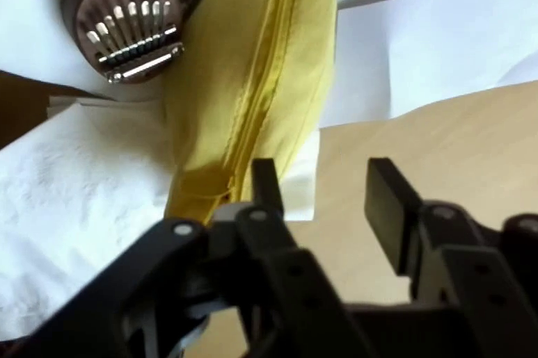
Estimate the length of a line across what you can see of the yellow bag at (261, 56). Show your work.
Physical size ≈ 7.4 cm
Opposite edges: (184, 52), (333, 61)
Size in the image = √((333 - 184)² + (61 - 52)²) = 149 px
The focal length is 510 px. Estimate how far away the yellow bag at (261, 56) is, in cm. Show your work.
Distance from the camera = focal length · physical size / size in the image = 510 · 7.4 / 149 = 25.3 cm
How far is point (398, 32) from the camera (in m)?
0.32
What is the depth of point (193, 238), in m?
0.12
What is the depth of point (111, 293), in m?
0.10
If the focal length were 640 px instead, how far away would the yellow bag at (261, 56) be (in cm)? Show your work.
Distance from the camera = focal length · physical size / size in the image = 640 · 7.4 / 149 = 31.8 cm
